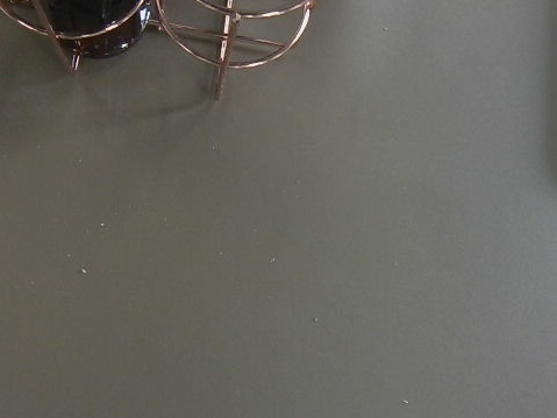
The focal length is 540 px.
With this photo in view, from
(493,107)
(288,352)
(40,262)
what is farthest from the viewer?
(493,107)

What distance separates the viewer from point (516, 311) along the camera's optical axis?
368 mm

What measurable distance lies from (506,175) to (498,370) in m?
0.132

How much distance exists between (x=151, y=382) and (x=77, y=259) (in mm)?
84

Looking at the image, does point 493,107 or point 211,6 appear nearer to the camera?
point 211,6

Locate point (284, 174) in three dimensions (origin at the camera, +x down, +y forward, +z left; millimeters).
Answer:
(-23, 349, -4)

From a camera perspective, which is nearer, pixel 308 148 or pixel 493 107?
pixel 308 148

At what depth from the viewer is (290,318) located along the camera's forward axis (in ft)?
1.109

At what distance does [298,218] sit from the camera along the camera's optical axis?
347mm

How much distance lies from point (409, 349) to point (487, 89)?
0.629 feet

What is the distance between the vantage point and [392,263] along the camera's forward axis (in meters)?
0.355

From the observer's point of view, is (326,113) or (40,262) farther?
(326,113)

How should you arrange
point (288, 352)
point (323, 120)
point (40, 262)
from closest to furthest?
point (40, 262), point (288, 352), point (323, 120)

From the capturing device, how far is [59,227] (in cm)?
31.9

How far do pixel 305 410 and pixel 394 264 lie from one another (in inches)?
4.21

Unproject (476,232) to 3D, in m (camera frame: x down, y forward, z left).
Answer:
(0.016, 0.370, -0.135)

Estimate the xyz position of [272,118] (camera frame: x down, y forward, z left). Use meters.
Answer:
(-0.059, 0.352, 0.004)

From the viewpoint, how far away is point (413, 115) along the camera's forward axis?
1.222 feet

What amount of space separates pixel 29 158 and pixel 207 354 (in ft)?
0.515

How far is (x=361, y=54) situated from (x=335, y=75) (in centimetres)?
2.5

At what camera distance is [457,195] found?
37.1 centimetres

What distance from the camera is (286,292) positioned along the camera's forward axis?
13.37 inches

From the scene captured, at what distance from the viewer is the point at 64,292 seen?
315mm
